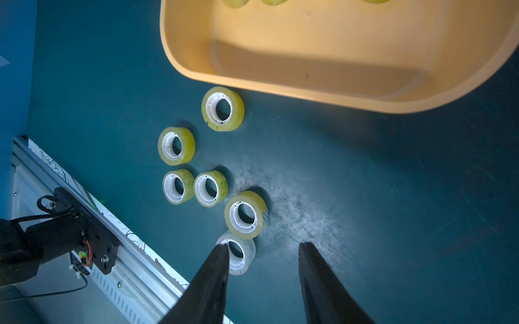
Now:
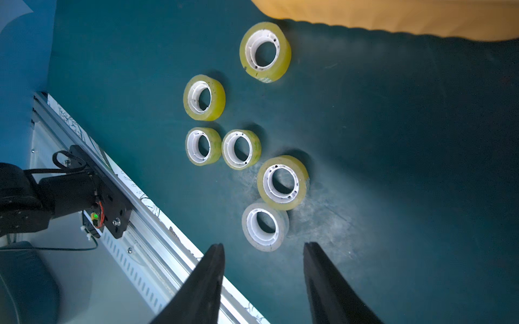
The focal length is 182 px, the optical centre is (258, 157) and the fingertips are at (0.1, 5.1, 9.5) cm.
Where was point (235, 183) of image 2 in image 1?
[208, 216]
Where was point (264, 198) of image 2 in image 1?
[231, 229]
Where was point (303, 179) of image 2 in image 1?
[260, 213]
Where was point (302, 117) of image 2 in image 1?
[257, 159]
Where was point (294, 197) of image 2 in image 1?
[255, 227]
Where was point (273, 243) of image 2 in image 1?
[242, 267]
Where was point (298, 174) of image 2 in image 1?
[255, 208]
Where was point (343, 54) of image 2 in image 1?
[283, 109]
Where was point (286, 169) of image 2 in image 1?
[247, 204]
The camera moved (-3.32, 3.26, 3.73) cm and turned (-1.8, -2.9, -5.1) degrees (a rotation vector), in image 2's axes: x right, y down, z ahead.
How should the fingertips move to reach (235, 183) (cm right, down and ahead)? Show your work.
In image 1: (208, 216)
Lens distortion: small, but non-square pixels can throw off triangulation
Depth ≈ 21.5 cm
Right of the camera ≈ -2.7 cm
Down from the camera ≈ 2.9 cm
Offset = (right, down, depth) − fingertips = (-2.7, 2.9, 21.5) − (0.1, 5.1, 9.5) = (-2.8, -2.2, 12.0) cm
Between the fingers? no
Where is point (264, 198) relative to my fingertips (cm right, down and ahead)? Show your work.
In image 1: (231, 229)
Lens distortion: small
Corrected for the turn = (231, 229) rotated by (1.8, 2.9, 5.1) degrees = (235, 220)
Disparity in x = 235 − 264 = -29 px
Pixels from centre = 235 − 258 = -23 px
Depth = (focal length × move right − pixels from centre × move ahead) / disparity = (182 × (-3.32) − (-23) × 3.73) / (-29) = (-604.24 − (-85.79)) / (-29) = -518.45 / (-29) = 17.9 cm
Right of the camera ≈ 0.6 cm
Down from the camera ≈ 3.8 cm
Offset = (right, down, depth) − fingertips = (0.6, 3.8, 17.9) − (0.1, 5.1, 9.5) = (0.5, -1.3, 8.4) cm
Between the fingers? no
